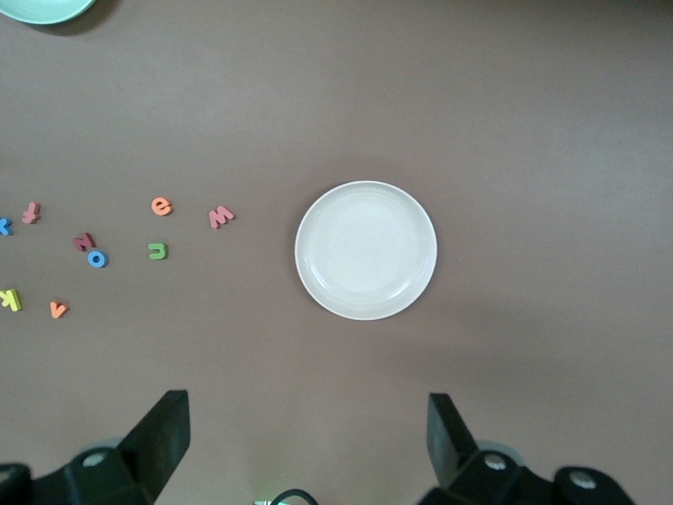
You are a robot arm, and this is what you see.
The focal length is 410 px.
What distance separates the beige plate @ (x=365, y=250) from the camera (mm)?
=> 590 millimetres
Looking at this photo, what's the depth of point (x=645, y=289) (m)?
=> 0.592 metres
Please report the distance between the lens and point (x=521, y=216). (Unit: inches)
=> 22.8 inches
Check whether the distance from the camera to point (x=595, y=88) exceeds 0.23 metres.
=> yes
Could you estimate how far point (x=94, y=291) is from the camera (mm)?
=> 617 millimetres
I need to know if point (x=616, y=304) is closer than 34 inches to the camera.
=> yes
